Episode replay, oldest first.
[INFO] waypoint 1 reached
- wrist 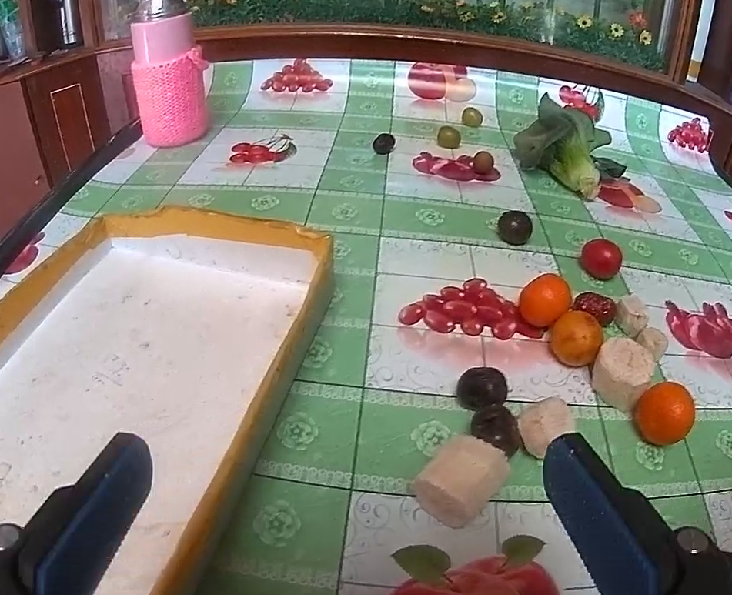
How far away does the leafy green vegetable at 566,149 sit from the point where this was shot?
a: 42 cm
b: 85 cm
a
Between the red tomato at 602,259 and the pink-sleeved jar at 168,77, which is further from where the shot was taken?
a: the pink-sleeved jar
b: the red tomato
a
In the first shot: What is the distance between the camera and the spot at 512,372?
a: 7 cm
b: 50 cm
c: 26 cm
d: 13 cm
c
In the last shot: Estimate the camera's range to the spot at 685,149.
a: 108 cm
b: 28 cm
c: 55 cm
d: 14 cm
c
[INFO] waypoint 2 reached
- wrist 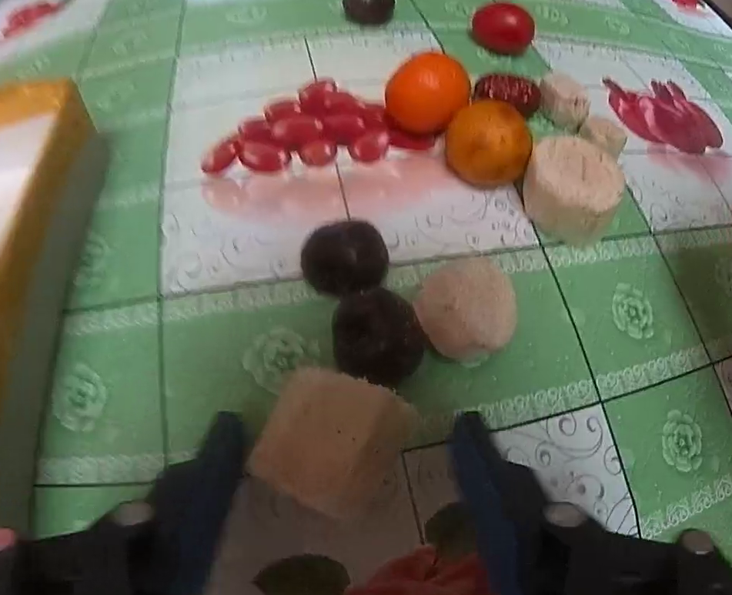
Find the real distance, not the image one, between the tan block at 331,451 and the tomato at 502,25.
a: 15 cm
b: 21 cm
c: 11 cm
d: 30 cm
b
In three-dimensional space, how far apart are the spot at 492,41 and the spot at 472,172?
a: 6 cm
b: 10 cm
b
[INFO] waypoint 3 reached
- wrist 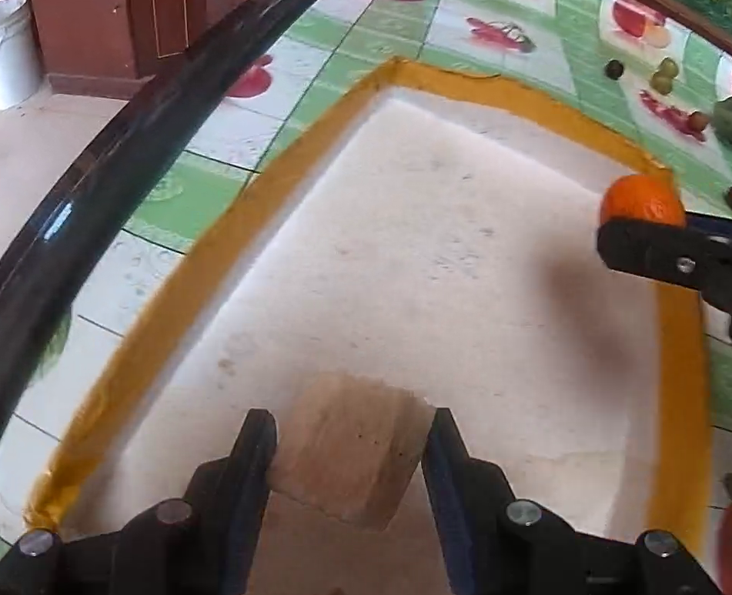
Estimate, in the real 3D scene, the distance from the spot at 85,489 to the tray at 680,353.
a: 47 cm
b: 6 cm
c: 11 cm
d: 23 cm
d
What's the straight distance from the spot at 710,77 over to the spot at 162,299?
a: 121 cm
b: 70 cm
b
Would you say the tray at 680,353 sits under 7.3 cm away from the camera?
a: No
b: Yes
a
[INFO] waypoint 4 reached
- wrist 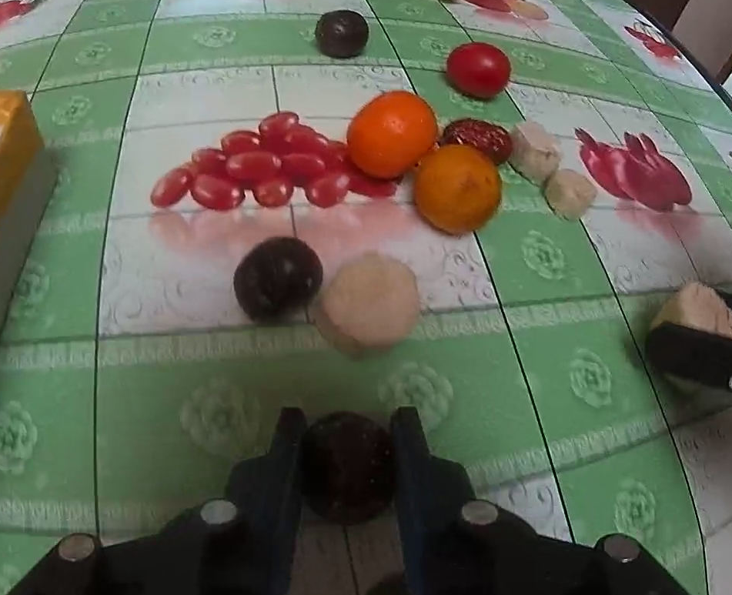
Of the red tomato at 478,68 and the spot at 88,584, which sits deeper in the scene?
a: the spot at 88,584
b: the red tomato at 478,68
b
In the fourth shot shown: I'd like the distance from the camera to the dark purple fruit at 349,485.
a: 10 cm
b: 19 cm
a
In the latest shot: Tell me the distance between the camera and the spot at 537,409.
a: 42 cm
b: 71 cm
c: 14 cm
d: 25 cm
c
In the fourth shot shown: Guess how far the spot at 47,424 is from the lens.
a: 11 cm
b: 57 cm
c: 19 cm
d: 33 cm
a
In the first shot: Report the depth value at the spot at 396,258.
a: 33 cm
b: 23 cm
a
